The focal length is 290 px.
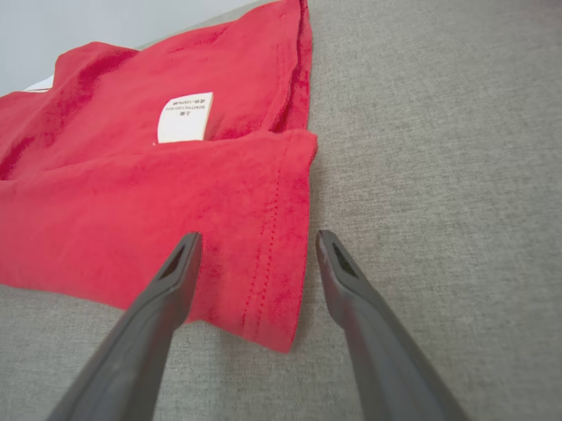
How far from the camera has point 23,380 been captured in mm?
125

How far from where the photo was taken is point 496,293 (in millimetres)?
96

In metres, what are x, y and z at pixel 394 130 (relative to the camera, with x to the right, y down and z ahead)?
(0.054, -0.039, 0.143)

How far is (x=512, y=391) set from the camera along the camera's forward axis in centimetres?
8.1

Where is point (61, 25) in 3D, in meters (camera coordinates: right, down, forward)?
(-0.408, -0.345, 0.519)

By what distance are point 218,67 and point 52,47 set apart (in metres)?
0.561

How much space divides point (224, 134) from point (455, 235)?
0.126 m

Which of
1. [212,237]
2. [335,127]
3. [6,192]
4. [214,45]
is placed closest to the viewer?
[212,237]

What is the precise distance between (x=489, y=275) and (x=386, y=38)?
0.160m

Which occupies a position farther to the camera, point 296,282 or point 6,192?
point 6,192

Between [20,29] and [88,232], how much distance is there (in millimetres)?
648

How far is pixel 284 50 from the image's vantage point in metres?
0.200

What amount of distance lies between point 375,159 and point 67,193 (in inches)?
6.95

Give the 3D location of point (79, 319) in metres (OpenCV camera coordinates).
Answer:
(-0.101, 0.055, 0.134)

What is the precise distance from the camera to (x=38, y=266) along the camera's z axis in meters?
0.151

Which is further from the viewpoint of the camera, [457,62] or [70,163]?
[70,163]

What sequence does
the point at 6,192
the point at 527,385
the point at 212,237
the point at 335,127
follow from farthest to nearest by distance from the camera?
1. the point at 6,192
2. the point at 335,127
3. the point at 212,237
4. the point at 527,385

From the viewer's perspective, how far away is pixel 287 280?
0.367ft

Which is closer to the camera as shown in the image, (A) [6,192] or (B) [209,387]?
(B) [209,387]

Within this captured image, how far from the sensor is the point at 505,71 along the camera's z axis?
5.85 inches

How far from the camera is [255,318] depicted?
0.108 metres

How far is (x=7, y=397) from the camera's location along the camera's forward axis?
124 mm

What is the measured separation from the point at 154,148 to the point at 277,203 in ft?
0.259
